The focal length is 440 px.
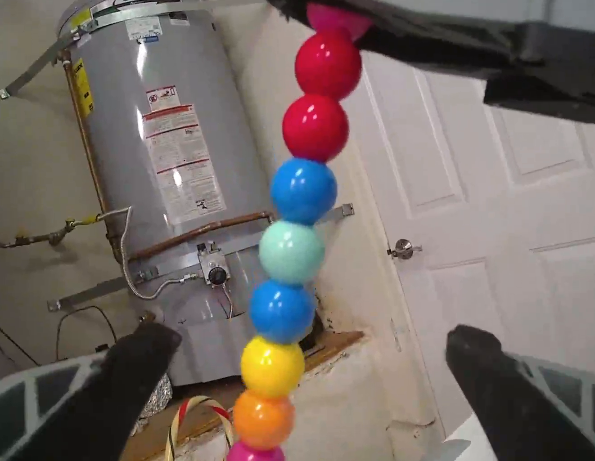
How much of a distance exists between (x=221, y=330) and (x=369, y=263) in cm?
57.3

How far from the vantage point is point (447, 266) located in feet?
4.53

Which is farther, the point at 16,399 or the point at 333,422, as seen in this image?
the point at 333,422

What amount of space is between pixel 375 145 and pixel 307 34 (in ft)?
1.59

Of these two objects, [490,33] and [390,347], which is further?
[390,347]

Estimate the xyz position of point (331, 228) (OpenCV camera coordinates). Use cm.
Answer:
(13.2, -0.7, 165.2)

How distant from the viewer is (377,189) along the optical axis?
4.949 ft

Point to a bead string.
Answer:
(301, 185)

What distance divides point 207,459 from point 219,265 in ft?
1.81

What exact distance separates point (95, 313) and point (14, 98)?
0.95 m

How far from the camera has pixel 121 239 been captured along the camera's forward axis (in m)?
1.45

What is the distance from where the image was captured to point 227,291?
138.3 centimetres

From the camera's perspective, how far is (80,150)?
1824 millimetres

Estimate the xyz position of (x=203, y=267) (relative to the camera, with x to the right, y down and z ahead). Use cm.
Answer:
(-28.7, 11.3, 133.9)

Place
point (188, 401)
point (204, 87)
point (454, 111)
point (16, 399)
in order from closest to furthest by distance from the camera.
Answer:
point (16, 399), point (188, 401), point (454, 111), point (204, 87)

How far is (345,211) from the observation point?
5.131 feet

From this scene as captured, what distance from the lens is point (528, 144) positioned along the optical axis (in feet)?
3.68

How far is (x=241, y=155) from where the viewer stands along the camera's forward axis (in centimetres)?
159.7
